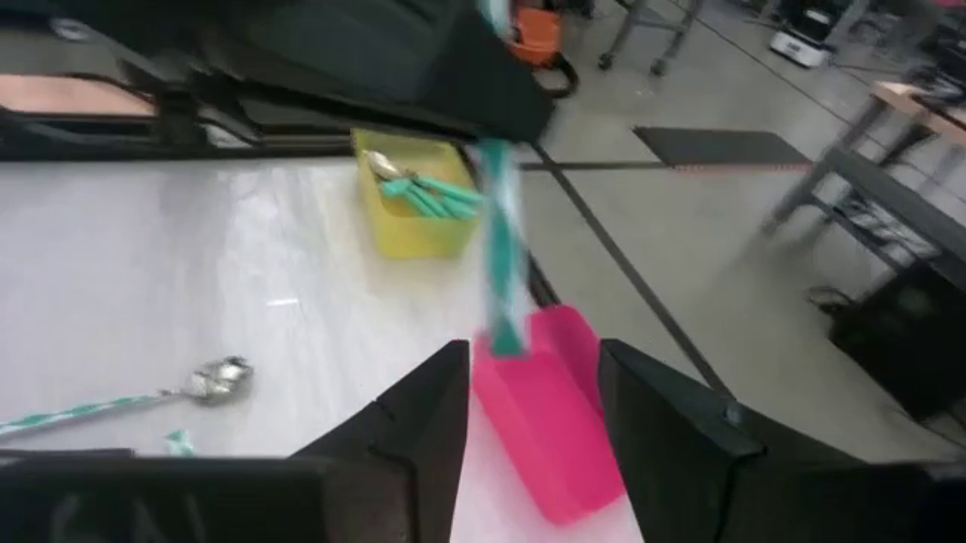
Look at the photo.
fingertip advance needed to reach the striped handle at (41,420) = 0.205 metres
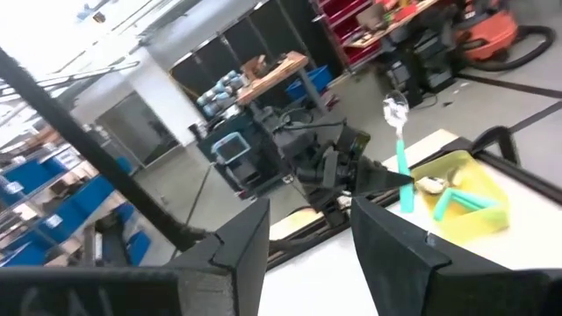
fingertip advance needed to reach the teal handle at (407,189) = 0.290 metres
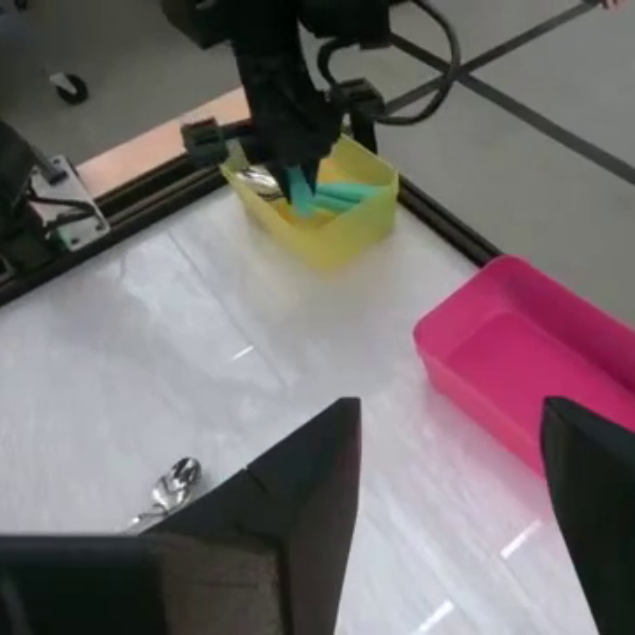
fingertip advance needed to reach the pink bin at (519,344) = 0.389 metres
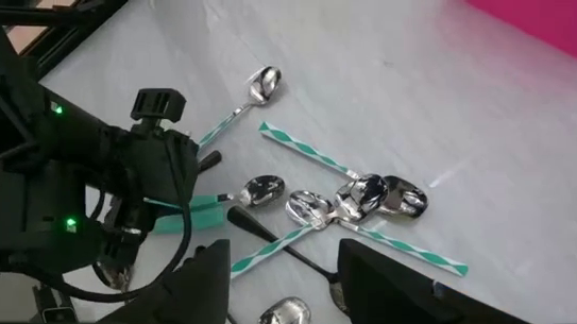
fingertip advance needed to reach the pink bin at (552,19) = 0.251 metres
